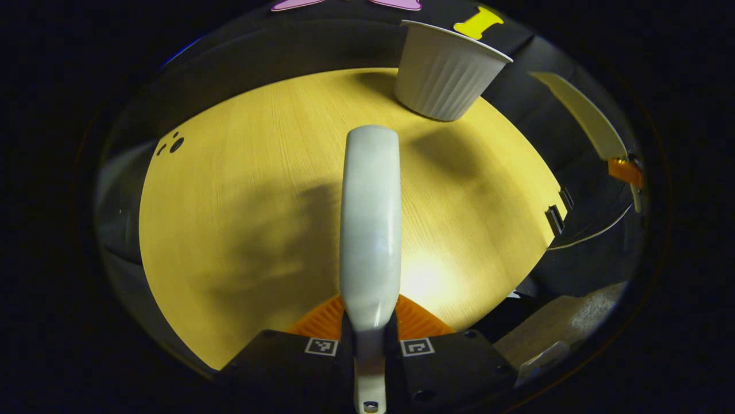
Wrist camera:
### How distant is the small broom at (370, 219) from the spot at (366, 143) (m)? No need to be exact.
0.06 m

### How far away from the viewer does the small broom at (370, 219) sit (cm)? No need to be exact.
11 cm

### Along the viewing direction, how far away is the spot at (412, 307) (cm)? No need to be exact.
11 cm

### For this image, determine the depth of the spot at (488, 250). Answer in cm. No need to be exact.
24 cm

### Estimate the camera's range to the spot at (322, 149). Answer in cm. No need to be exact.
25 cm

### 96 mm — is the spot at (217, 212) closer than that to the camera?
No

